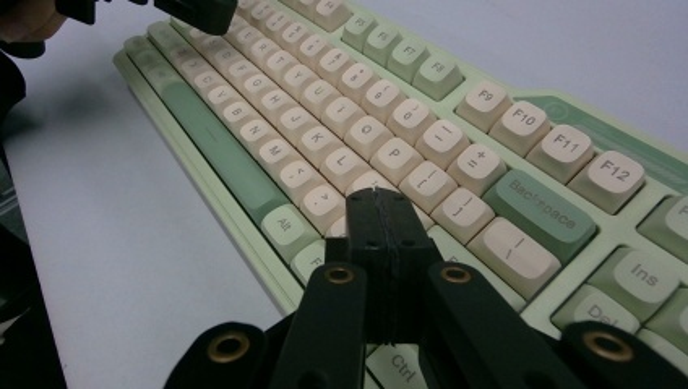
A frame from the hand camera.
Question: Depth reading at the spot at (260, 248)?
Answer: It's about 5.8 inches away.

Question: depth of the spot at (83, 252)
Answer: The spot at (83, 252) sits about 7.5 inches away.

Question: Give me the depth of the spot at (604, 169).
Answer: About 5.0 inches from the camera.

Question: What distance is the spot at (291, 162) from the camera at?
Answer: Somewhere near 6.4 inches.

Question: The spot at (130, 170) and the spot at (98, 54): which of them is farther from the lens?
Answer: Farther: the spot at (98, 54)

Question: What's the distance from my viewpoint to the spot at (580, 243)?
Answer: 4.8 inches from the camera.

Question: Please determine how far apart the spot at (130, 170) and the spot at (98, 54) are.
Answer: About 5.9 inches.

